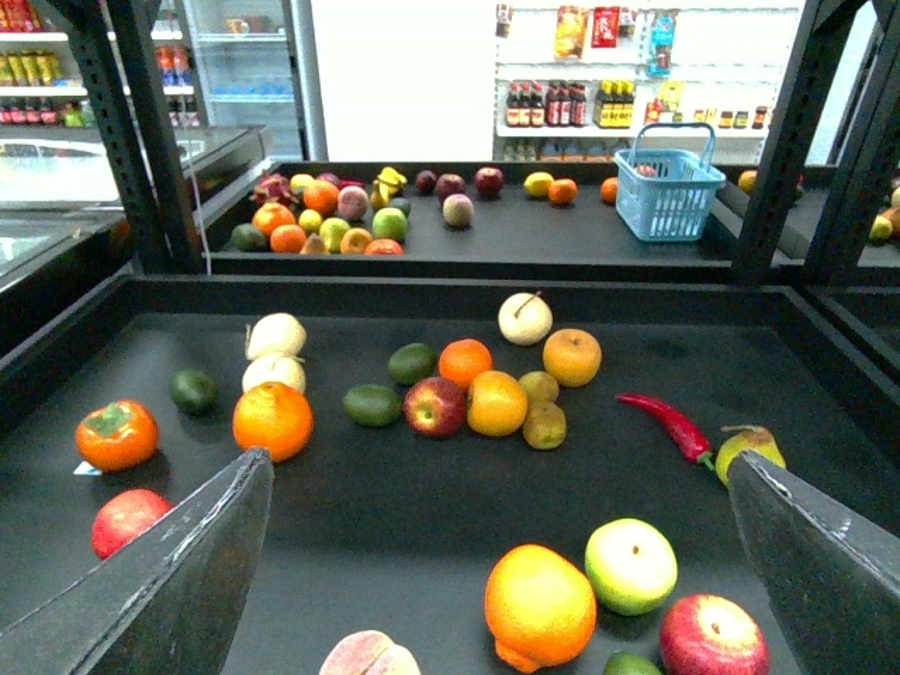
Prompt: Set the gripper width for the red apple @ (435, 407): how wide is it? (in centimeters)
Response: 8.0 centimeters wide.

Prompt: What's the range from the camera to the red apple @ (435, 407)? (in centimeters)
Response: Estimated at 70.9 centimeters.

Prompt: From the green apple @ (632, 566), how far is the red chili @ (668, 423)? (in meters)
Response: Roughly 0.288 meters.

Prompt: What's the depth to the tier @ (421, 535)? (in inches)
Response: Looks like 23.9 inches.

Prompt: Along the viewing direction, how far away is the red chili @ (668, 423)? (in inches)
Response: The camera is 29.3 inches from the red chili @ (668, 423).

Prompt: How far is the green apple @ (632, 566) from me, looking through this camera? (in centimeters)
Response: That's 50.4 centimeters.

